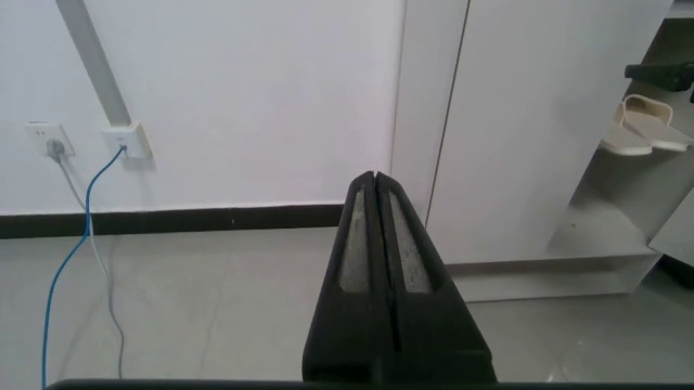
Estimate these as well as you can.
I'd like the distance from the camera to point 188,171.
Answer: I'd say 64.9 cm.
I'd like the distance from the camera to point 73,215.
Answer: I'd say 68.0 cm.
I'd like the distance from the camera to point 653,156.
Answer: I'd say 56.2 cm.
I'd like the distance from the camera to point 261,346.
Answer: I'd say 56.5 cm.
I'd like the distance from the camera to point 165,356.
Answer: I'd say 55.2 cm.
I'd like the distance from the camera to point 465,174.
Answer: I'd say 44.0 cm.
